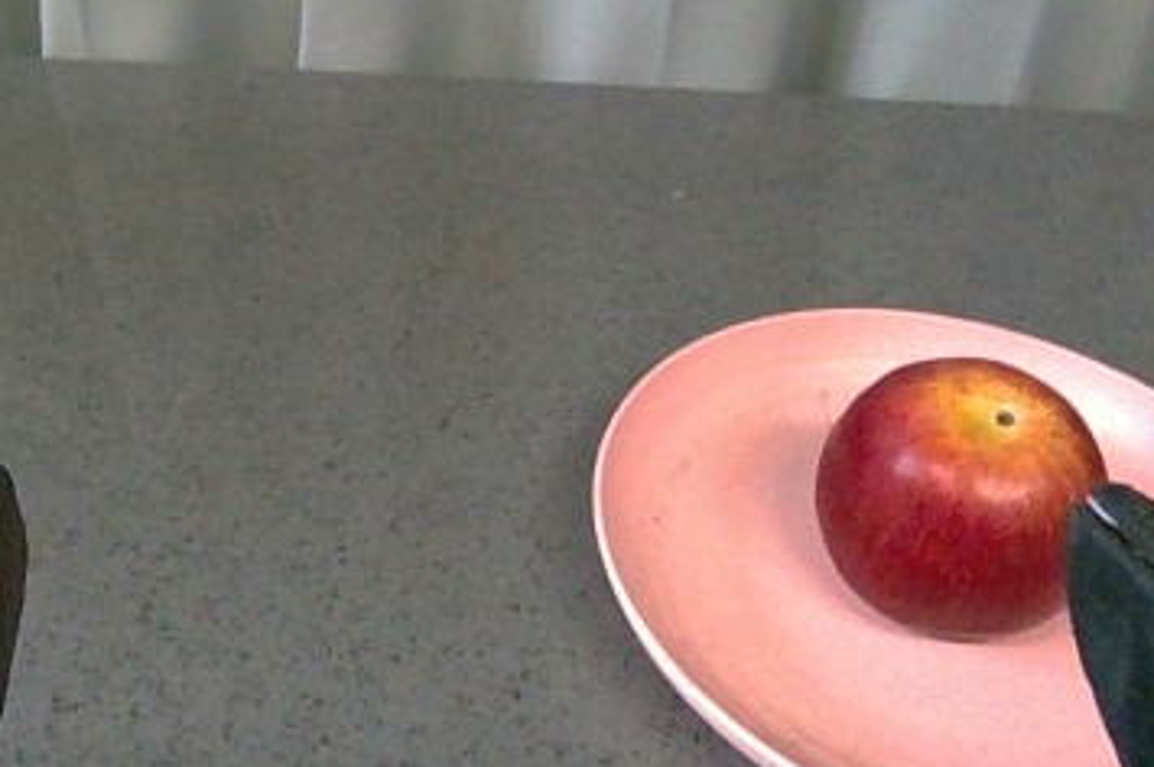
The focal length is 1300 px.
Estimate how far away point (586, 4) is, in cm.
71.0
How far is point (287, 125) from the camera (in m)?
0.693
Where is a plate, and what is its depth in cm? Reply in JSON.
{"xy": [742, 589], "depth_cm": 40.4}
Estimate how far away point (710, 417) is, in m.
0.465
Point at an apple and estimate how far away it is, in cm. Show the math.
Position in the image: (954, 489)
Opposite edges: (906, 622), (1001, 366)
Size in the image = √((1001 - 906)² + (622 - 366)²) = 273 px
True size ≈ 7.9 cm
Distance from the camera = focal length × true size / size in the image = 1300 × 7.9 / 273 = 37.6 cm
